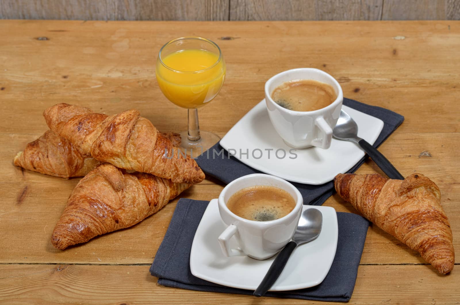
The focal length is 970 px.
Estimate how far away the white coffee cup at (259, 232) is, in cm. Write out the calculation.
Opposite edges: (260, 174), (260, 260)
Real size across the line of sight ≈ 8.3 cm
Size in pixels = 260 - 174 = 86 px
Depth = focal length · real size / size in pixels = 970 · 8.3 / 86 = 93.6 cm
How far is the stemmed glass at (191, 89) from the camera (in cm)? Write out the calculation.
Opposite edges: (191, 37), (191, 151)
Real size across the line of sight ≈ 13.0 cm
Size in pixels = 151 - 37 = 114 px
Depth = focal length · real size / size in pixels = 970 · 13.0 / 114 = 110.6 cm
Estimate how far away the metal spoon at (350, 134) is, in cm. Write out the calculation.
Opposite edges: (339, 116), (402, 179)
Real size across the line of sight ≈ 10.2 cm
Size in pixels = √((402 - 339)² + (179 - 116)²) = 89 px
Depth = focal length · real size / size in pixels = 970 · 10.2 / 89 = 111.2 cm
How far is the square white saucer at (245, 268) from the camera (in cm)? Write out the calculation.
Opposite edges: (192, 241), (335, 251)
Real size across the line of sight ≈ 14.0 cm
Size in pixels = √((335 - 192)² + (251 - 241)²) = 143 px
Depth = focal length · real size / size in pixels = 970 · 14.0 / 143 = 95.0 cm
